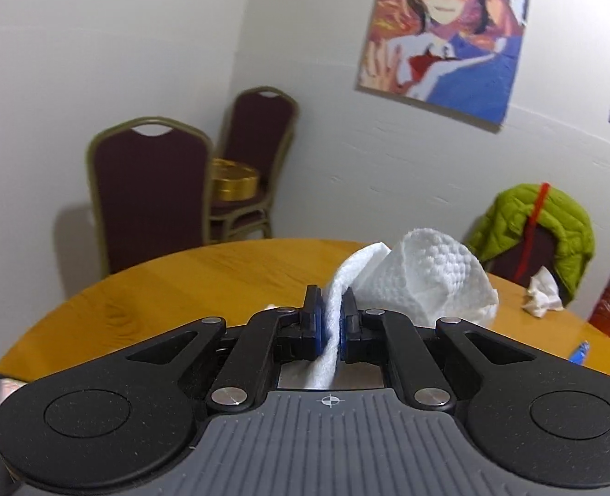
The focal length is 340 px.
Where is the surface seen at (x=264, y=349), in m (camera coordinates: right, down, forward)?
(-0.010, 0.023, 0.077)

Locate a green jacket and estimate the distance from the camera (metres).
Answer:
(543, 221), 1.177 metres

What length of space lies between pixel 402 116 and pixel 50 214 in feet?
5.271

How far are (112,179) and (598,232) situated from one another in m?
1.997

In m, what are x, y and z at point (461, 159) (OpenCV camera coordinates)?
(0.714, -0.402, 1.438)

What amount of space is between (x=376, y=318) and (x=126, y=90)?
1.564 metres

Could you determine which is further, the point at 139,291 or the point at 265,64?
the point at 265,64

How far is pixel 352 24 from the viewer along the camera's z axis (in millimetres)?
1441

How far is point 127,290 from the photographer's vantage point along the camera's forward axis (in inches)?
17.60

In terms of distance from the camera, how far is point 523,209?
1224mm

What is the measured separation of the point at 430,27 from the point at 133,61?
4.414 ft

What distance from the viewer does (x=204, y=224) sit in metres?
1.087

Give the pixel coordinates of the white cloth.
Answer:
(424, 283)

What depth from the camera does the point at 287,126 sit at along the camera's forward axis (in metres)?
1.643

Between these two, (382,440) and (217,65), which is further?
(217,65)

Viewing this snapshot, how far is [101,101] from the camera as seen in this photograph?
1.158 metres

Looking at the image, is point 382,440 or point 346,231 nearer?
point 382,440

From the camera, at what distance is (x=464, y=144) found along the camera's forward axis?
1.406 meters

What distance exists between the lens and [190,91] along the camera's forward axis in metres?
1.588
